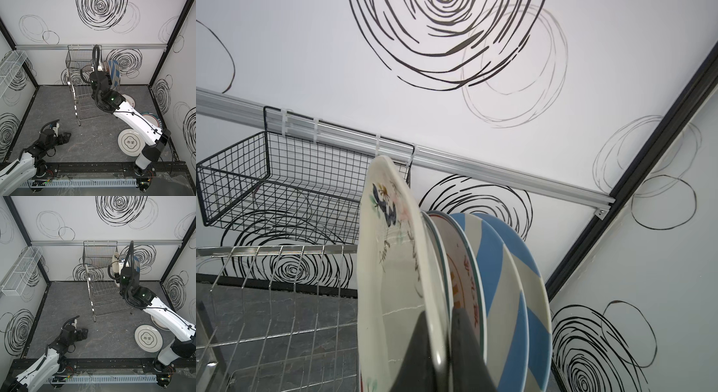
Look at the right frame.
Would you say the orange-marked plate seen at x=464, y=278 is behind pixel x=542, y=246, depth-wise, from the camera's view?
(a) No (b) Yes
a
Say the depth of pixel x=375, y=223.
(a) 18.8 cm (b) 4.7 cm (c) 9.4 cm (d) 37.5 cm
a
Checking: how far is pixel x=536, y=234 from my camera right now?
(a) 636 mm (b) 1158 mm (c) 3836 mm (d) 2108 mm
a
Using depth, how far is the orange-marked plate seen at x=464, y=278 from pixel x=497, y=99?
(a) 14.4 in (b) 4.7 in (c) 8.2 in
a
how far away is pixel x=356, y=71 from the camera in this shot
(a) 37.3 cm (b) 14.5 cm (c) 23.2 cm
a
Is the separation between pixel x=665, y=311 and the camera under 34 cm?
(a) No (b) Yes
a
